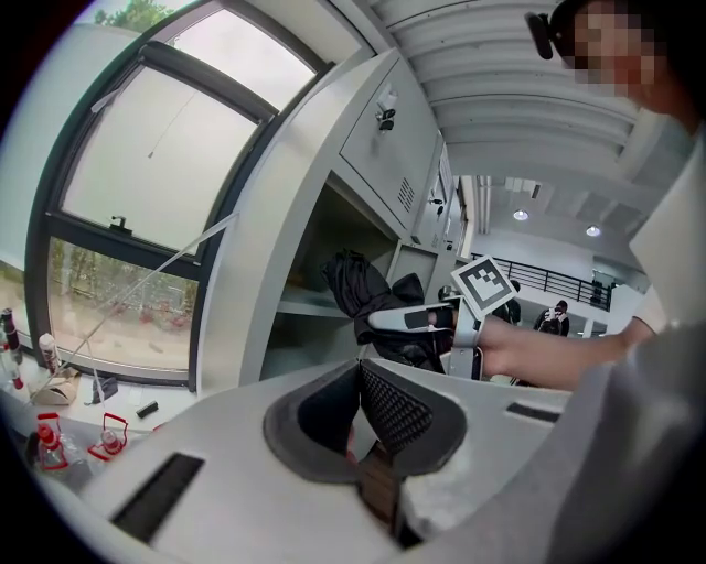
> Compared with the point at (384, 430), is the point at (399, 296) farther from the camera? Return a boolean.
True
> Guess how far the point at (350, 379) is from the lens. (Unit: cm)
9.4 centimeters
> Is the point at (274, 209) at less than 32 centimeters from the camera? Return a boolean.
True
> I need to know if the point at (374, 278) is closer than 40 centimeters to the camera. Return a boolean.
True
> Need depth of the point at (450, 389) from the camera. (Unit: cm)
6.2 centimeters
